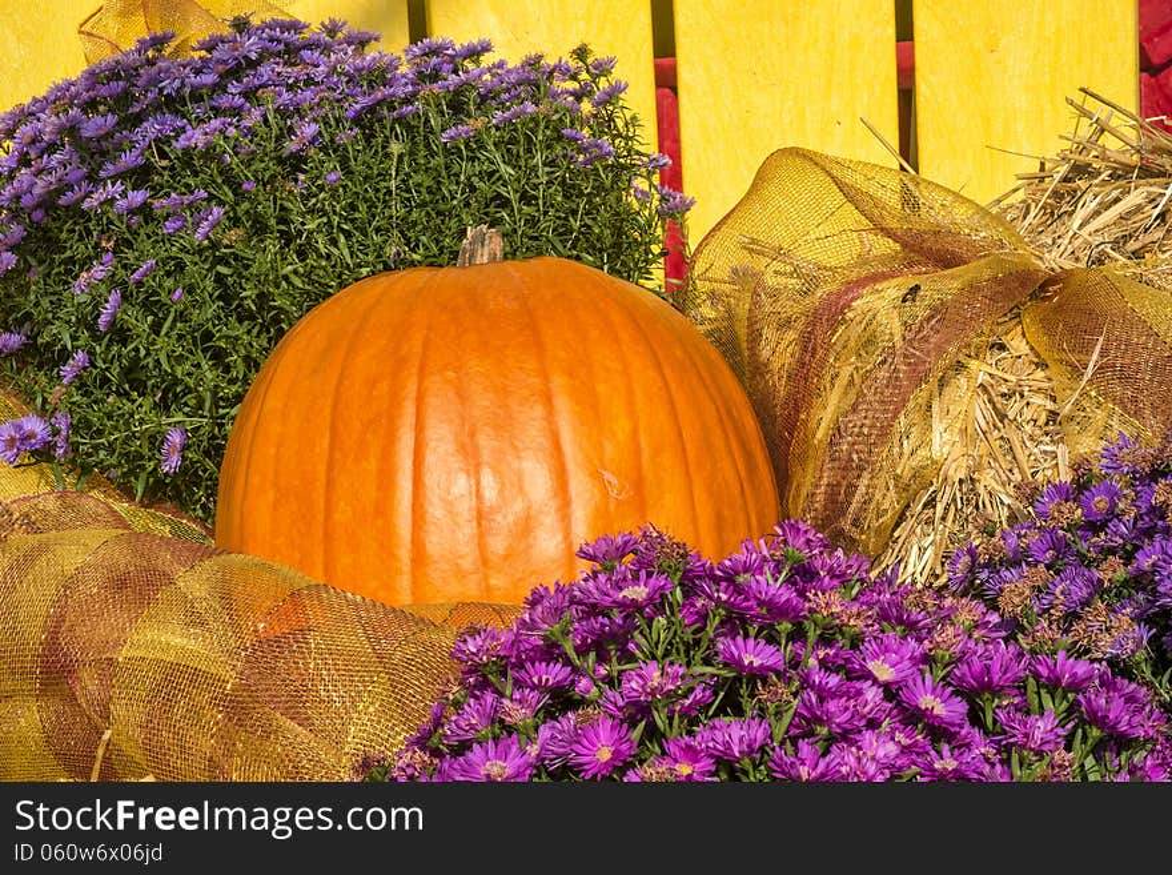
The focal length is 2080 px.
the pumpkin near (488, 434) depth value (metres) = 1.45
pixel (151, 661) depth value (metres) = 1.25
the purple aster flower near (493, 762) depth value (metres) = 1.03
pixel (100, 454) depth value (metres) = 1.65
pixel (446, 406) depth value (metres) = 1.45
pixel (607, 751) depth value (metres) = 1.03
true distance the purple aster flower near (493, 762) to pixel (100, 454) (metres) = 0.72
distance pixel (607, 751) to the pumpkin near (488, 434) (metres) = 0.46
